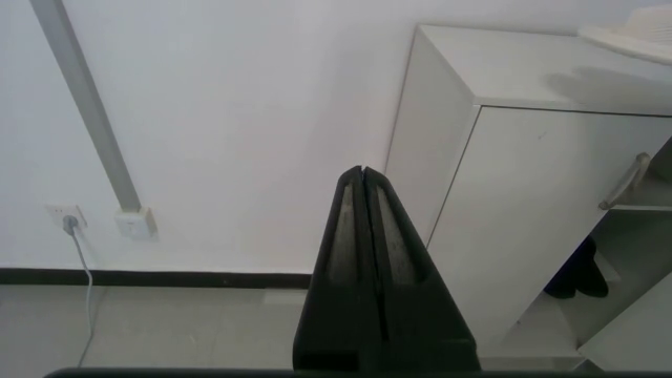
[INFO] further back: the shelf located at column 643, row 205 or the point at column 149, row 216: the point at column 149, row 216
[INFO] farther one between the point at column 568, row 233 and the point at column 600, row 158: the point at column 568, row 233
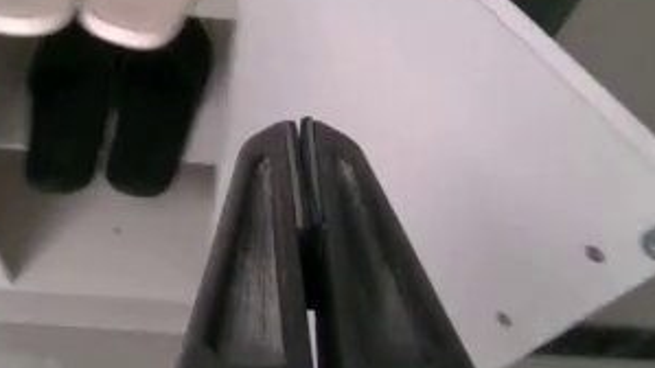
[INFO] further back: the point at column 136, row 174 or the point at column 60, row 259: the point at column 60, row 259
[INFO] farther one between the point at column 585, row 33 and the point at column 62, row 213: the point at column 62, row 213
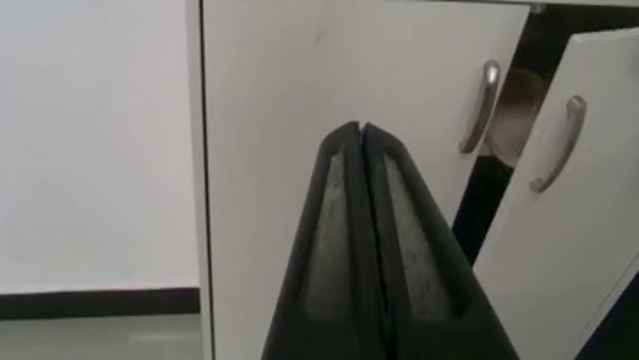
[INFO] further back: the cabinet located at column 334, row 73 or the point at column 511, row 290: the point at column 511, row 290
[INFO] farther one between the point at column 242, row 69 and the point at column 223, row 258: the point at column 223, row 258
